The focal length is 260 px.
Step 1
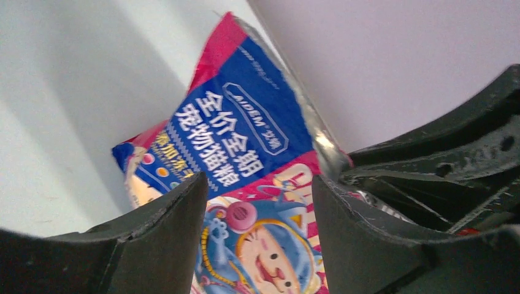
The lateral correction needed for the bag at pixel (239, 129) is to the left.
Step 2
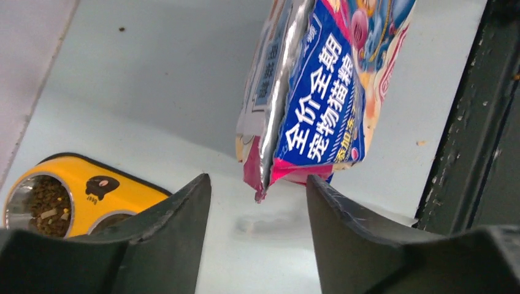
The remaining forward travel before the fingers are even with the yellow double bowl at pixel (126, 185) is fifteen centimetres.
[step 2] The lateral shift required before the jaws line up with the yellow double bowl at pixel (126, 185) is twenty-two centimetres left.
